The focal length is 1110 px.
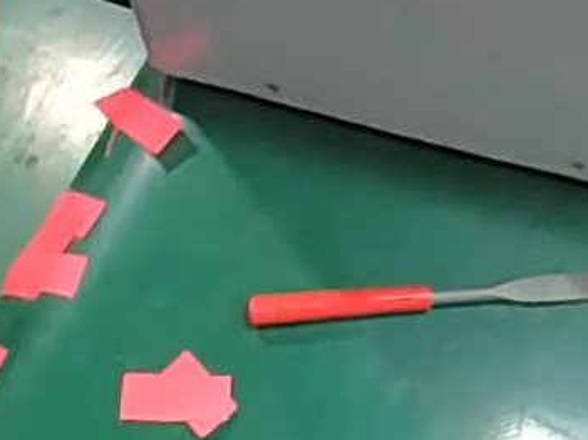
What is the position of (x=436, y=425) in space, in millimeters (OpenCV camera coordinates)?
(46, 67, 360)

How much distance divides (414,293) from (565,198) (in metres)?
0.064

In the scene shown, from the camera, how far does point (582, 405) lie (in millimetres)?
358

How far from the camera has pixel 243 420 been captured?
36.7cm

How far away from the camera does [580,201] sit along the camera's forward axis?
1.259 feet

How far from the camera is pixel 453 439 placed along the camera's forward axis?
1.173 feet

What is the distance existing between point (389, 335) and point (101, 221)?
112 mm

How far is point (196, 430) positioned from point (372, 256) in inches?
3.23

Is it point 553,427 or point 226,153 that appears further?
point 226,153

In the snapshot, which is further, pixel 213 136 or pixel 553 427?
pixel 213 136

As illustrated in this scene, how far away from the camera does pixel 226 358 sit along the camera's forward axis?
0.376 metres

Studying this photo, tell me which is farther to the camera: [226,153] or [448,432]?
[226,153]

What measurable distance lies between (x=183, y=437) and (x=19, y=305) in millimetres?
78

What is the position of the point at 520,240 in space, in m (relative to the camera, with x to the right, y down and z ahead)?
(0.078, 0.007, 0.378)

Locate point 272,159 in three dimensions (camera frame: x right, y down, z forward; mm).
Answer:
(-8, -22, 401)

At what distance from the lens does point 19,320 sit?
0.394 m

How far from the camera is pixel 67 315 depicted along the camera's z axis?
15.31 inches

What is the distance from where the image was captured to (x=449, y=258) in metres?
0.376

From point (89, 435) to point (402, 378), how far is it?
10.5cm

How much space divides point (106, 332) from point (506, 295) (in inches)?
5.38

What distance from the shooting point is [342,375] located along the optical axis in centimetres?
37.0
